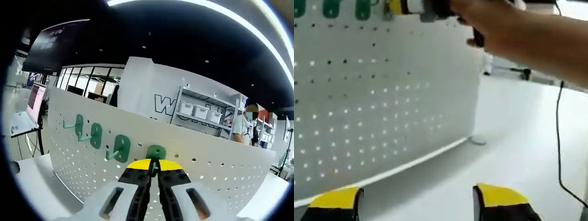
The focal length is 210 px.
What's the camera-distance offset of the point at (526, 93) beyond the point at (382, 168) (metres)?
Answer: 0.982
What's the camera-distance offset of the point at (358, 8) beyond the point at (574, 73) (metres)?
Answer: 0.080
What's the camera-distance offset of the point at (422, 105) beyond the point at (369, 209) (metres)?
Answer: 0.125
